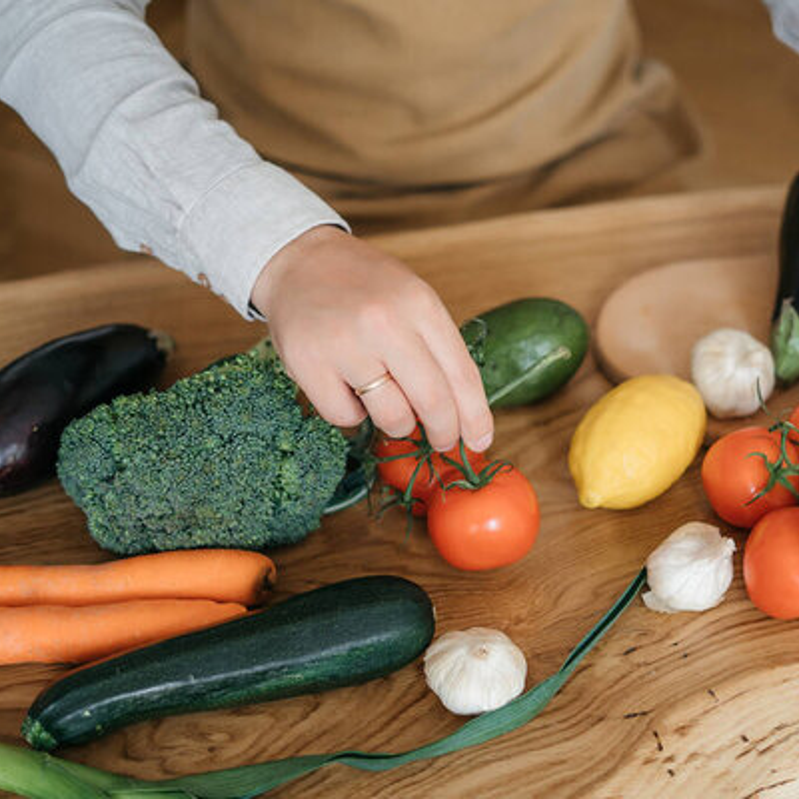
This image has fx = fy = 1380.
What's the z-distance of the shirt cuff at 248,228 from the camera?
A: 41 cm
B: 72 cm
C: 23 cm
B: 72 cm
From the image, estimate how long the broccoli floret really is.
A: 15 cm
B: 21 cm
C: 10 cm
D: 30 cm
A: 15 cm
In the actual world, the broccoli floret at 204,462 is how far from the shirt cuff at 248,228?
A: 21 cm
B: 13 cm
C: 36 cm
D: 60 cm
B: 13 cm
